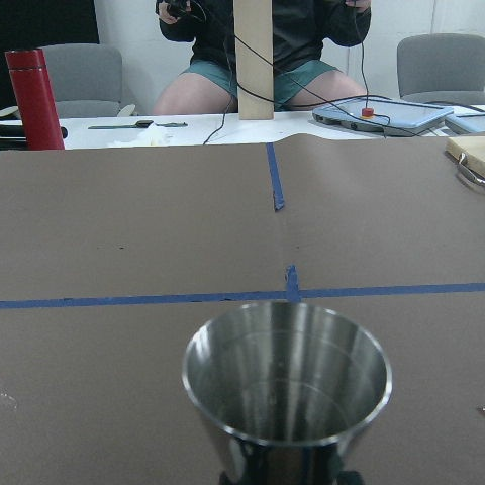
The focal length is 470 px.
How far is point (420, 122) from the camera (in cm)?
107.2
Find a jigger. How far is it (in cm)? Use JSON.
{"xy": [287, 385], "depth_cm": 17.8}
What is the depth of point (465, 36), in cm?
210.6
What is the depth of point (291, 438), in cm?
18.2
